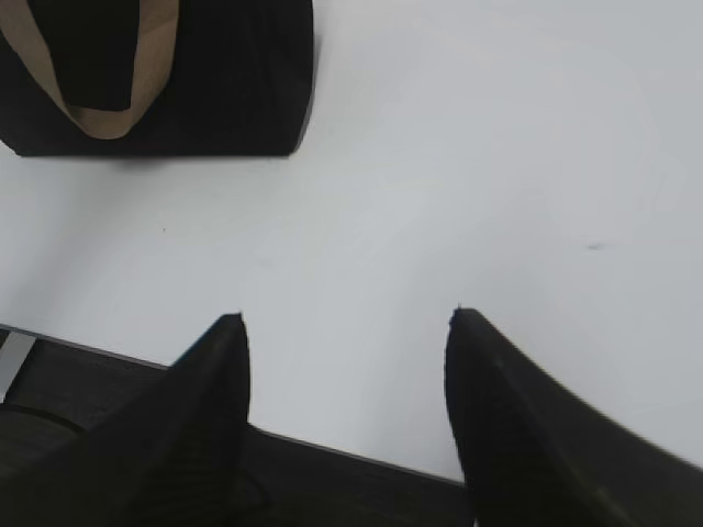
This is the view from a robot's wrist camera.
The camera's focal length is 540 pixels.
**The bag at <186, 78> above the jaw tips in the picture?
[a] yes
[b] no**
a

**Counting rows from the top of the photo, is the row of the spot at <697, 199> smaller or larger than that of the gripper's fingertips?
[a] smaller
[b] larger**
a

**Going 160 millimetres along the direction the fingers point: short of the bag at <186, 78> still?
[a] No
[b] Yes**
b

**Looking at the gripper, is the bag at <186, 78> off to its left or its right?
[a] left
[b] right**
a

